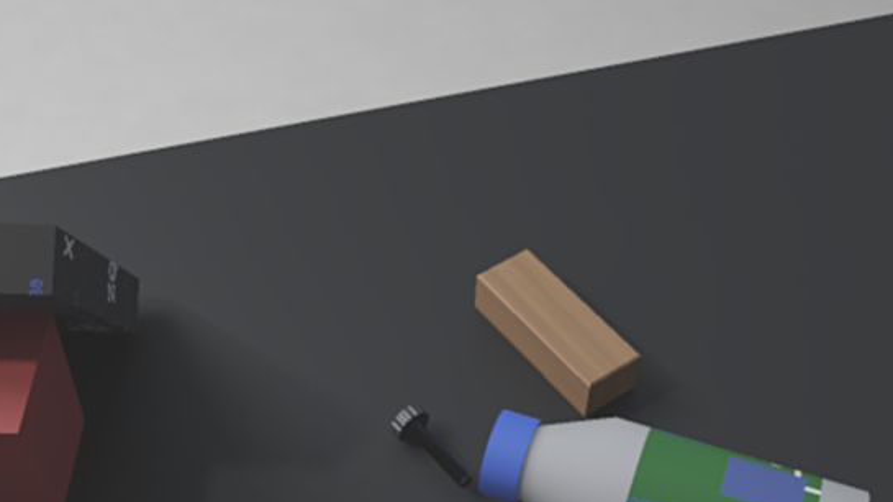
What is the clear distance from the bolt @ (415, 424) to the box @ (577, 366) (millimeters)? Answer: Approximately 51 millimeters
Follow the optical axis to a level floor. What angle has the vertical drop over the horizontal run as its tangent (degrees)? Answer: Approximately 46°
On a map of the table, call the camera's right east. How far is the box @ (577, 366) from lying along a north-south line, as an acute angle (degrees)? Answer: Approximately 38°
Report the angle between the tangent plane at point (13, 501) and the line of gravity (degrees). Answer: Approximately 0°
